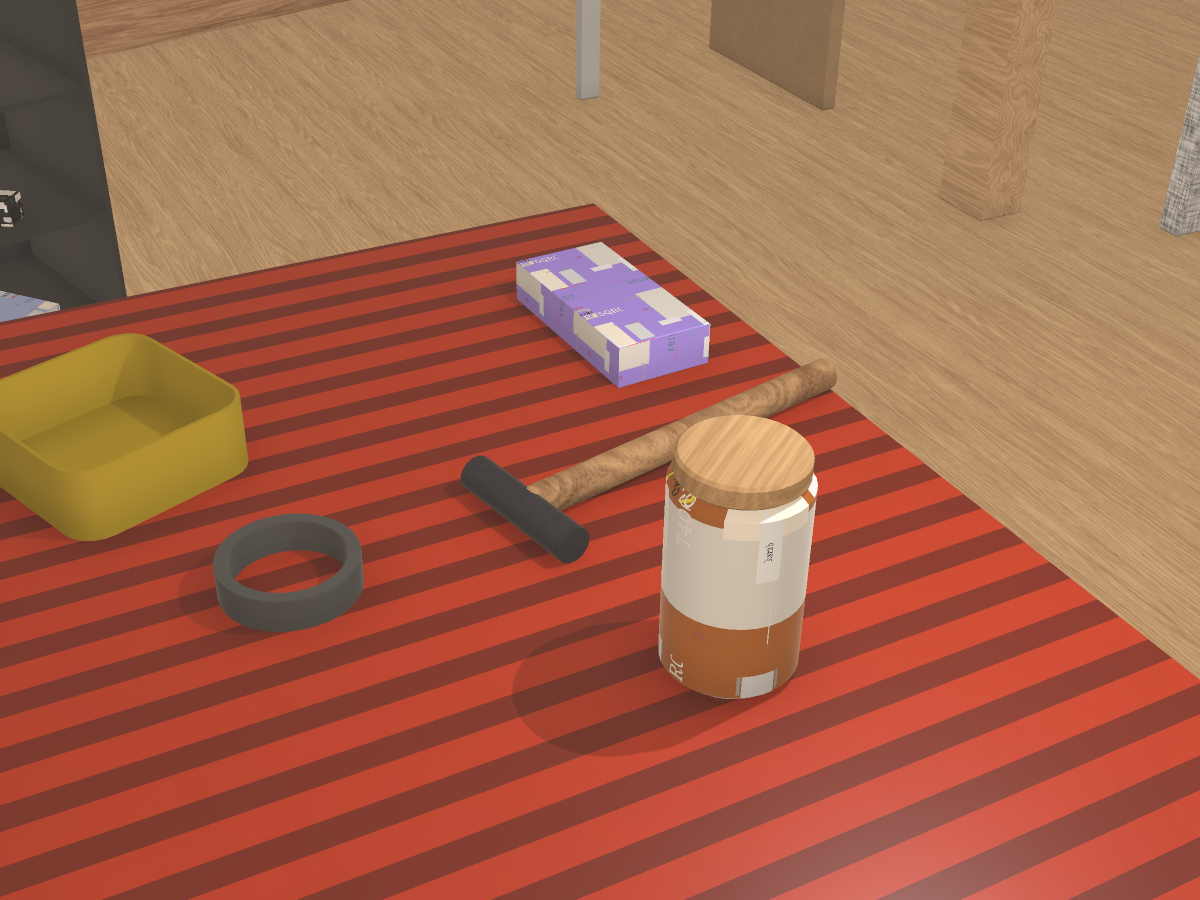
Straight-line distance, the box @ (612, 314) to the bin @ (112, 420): 0.39 m.
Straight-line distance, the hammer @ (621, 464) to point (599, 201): 2.63 m.
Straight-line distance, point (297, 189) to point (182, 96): 0.76 m.
